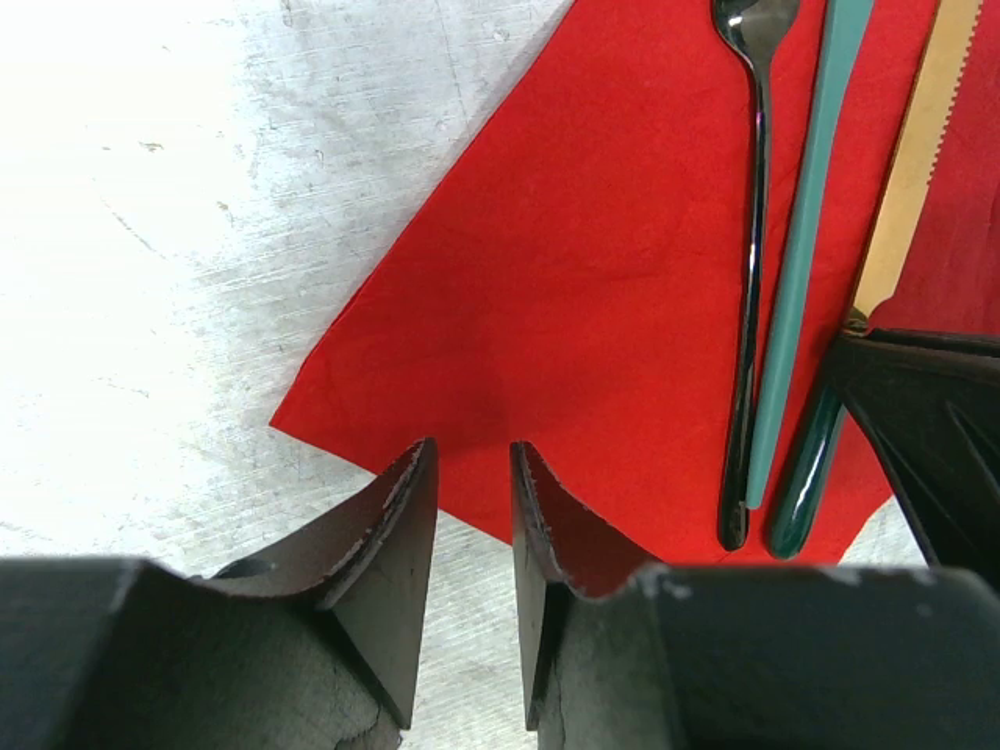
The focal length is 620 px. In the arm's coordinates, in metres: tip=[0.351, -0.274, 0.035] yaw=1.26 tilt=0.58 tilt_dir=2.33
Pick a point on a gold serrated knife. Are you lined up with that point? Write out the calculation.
Gold serrated knife: pixel (949, 39)
Where the gripper would land: (460, 423)
Gap right in the image ≈ 0.129 m
Gap up in the image ≈ 0.094 m
Image right, in the arm's axes = (cos(yaw), sin(yaw)) = (cos(1.26), sin(1.26)) = (0.306, 0.952)
Image up, in the arm's axes = (-sin(yaw), cos(yaw)) = (-0.952, 0.306)
Move = gap right * image right + gap up * image up = 0.129 * (0.306, 0.952) + 0.094 * (-0.952, 0.306) = (-0.050, 0.152) m
New position = tip + move = (0.351, -0.274) + (-0.050, 0.152) = (0.301, -0.122) m
Distance to move = sqrt((-0.050)^2 + 0.152^2) = 0.160 m
Lined up (within 0.02 m)? 0.160 >= 0.02, so no
